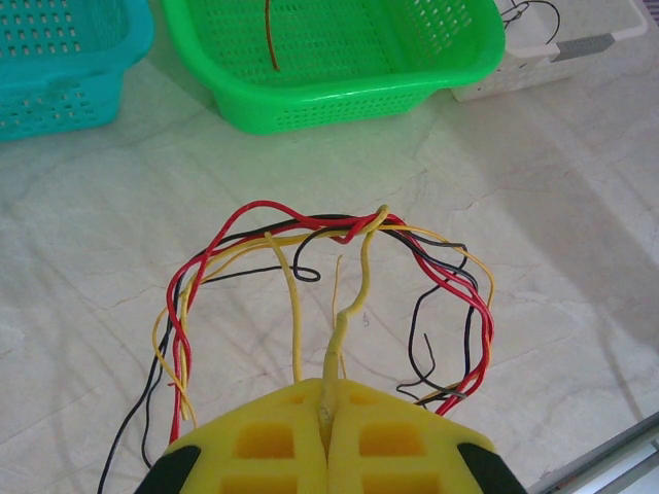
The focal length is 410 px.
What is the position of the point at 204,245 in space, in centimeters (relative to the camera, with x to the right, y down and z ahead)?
(-9.1, -0.2, 30.9)

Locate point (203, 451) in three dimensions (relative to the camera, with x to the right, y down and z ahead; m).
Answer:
(-0.019, 0.031, 0.062)

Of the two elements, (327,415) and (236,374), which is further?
(236,374)

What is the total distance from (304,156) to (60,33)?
0.23 metres

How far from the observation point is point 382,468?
0.06 m

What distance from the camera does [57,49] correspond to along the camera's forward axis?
1.060 ft

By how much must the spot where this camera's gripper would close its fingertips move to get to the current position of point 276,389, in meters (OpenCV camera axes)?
(-0.035, 0.066, 0.198)

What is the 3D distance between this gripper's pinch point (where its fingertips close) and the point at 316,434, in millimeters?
27

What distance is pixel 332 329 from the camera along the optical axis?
0.31 meters

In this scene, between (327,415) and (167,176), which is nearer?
(327,415)

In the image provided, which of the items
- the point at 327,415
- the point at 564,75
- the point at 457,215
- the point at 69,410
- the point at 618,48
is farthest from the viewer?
the point at 618,48

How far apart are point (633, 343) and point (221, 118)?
44.1 centimetres

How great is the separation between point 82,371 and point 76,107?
0.577 ft

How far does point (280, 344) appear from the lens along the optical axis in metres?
0.30

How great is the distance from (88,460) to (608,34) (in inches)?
22.21

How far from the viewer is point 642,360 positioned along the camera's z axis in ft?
1.26

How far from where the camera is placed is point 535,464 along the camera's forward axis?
12.76 inches

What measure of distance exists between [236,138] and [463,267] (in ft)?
0.76

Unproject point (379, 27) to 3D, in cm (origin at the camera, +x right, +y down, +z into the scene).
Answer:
(5.9, -23.2, 42.2)

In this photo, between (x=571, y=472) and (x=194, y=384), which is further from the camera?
(x=571, y=472)

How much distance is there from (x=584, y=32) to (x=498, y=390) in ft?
1.39

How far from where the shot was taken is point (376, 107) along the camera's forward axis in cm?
34.2

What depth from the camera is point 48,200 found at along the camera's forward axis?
0.29 meters

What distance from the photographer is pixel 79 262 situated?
282mm

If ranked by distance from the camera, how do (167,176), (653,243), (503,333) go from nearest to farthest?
(167,176)
(503,333)
(653,243)

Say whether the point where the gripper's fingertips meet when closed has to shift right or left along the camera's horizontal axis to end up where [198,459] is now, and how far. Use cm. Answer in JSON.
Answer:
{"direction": "left", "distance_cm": 2.0}

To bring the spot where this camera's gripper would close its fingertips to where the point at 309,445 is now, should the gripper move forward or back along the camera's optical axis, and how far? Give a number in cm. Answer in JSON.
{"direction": "back", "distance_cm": 2.9}
